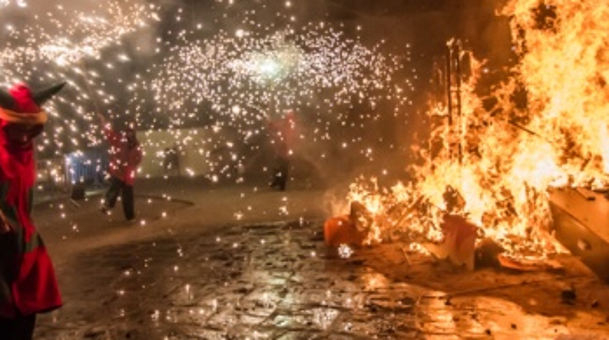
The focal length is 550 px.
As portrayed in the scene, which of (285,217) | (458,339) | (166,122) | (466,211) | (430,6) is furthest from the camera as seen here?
(166,122)

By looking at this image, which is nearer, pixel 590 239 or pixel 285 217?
pixel 590 239

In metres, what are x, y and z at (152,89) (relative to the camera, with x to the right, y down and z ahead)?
(-5.42, -2.88, 18.99)

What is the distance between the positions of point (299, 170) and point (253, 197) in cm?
374

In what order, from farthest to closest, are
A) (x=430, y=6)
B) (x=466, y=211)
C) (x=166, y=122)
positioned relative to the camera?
(x=166, y=122)
(x=430, y=6)
(x=466, y=211)

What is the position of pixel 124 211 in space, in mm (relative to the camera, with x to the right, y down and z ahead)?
(-3615, 818, 10871)

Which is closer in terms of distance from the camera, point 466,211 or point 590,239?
point 590,239

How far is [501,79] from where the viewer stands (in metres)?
13.1

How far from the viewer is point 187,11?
674 inches

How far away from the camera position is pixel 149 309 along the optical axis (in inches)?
223

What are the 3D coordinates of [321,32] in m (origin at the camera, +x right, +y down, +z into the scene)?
(0.51, -4.23, 16.43)

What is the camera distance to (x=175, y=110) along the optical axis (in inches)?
749

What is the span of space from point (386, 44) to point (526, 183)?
27.5 feet

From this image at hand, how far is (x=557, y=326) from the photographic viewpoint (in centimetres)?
499

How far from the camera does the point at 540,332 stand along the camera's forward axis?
16.0 ft

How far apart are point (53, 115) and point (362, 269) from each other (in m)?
12.9

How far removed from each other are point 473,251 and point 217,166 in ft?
41.9

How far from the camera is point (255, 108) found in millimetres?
17711

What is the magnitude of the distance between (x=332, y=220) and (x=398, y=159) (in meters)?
7.98

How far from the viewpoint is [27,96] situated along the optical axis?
10.3 feet

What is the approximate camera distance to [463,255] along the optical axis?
6944mm

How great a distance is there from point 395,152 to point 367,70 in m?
2.48
